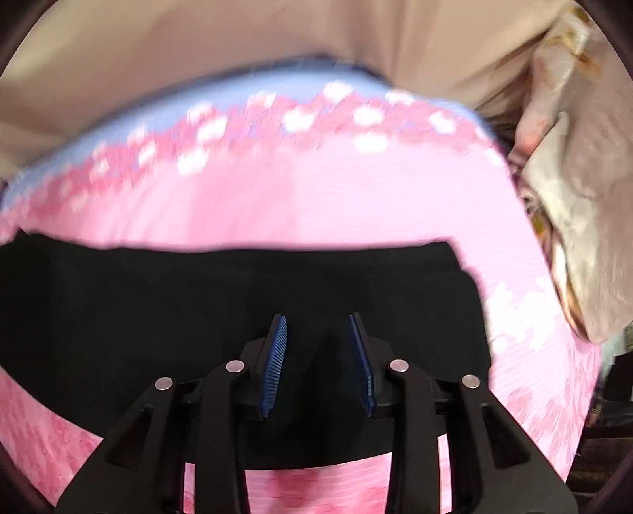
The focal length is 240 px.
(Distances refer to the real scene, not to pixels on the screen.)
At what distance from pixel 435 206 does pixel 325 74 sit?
11.38 inches

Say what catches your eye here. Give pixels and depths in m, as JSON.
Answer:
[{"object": "bed", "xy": [317, 206], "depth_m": 0.213}]

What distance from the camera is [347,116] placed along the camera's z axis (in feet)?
0.907

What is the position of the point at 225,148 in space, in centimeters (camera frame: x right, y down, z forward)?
(-10.1, -12.3, 24.0)

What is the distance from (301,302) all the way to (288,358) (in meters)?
0.042

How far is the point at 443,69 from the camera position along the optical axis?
9.83 inches

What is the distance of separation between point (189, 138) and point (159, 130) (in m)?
0.077

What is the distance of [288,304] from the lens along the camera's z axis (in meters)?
0.172

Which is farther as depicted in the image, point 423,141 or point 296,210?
point 423,141

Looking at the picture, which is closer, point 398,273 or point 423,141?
point 398,273

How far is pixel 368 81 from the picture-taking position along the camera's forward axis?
320 millimetres

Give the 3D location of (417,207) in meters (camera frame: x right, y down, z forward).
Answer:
(0.103, -0.051, 0.225)

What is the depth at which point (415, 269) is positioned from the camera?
0.190 metres

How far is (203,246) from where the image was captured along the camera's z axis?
0.630 ft

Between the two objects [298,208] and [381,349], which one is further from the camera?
[298,208]

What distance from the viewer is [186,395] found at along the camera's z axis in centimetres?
6.5

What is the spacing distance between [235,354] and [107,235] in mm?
213

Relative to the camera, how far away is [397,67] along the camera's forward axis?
0.268 m
